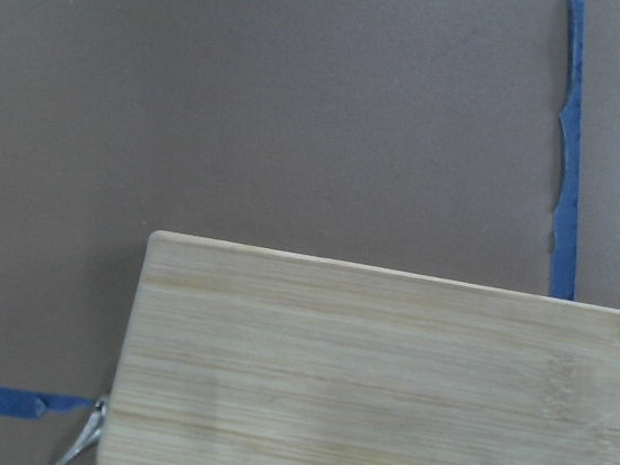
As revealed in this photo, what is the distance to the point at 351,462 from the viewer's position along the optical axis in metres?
0.177

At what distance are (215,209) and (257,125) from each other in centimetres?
4.0

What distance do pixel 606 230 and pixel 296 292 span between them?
0.131 m

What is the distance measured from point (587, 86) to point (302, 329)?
0.529 feet

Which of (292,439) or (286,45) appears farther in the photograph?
(286,45)

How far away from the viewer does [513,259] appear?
208mm

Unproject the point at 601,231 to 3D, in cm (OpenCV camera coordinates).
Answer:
(12.0, 0.0, 20.9)

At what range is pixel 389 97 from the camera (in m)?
0.221

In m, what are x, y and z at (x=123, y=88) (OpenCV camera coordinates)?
(-0.080, -0.061, 0.222)

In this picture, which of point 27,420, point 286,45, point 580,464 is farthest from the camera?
point 286,45

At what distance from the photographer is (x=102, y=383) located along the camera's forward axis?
0.661ft

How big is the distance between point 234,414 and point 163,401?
0.025 m

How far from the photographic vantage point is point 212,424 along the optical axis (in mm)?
179

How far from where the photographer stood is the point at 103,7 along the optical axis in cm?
22.9

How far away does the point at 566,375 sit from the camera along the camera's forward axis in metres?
0.182

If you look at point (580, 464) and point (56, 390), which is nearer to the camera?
point (580, 464)

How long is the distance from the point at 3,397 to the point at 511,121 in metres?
0.232

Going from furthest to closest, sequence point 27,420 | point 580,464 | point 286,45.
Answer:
point 286,45
point 27,420
point 580,464

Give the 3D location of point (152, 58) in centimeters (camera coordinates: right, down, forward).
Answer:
(-6.8, -7.5, 22.5)

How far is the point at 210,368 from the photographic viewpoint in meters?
0.182

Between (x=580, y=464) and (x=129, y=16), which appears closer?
(x=580, y=464)

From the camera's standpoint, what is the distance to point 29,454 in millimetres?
197

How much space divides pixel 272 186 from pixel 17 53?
126mm
